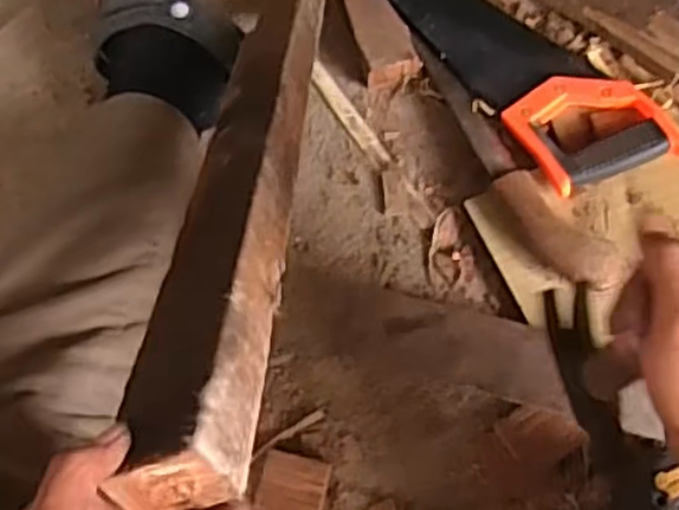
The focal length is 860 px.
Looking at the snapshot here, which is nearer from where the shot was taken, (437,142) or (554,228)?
(554,228)

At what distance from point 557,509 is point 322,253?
11.69 inches

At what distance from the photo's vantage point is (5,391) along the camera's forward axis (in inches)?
19.54

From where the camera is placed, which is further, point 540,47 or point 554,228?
point 540,47

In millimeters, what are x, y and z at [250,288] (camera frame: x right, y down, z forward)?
(-46, 17, 458)

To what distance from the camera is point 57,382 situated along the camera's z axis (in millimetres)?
512

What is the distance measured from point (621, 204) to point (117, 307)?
0.44 m

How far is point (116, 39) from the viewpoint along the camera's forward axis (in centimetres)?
78.4

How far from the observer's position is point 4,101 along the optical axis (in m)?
0.88

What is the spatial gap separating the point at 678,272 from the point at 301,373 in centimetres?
43.9

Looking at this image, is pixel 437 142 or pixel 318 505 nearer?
pixel 318 505

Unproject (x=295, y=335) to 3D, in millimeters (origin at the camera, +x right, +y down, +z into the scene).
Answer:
(-38, 71, 770)

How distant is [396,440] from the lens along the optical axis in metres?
0.72

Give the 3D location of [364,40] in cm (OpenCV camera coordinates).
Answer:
(2.5, -20.4, 80.6)

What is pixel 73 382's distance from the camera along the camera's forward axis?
51.5 cm

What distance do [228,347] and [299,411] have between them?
1.144ft

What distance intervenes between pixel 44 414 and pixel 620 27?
600mm

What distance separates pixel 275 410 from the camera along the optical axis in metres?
0.76

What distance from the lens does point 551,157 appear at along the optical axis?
745mm

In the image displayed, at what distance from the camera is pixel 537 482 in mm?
706

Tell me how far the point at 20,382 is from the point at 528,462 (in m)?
0.41
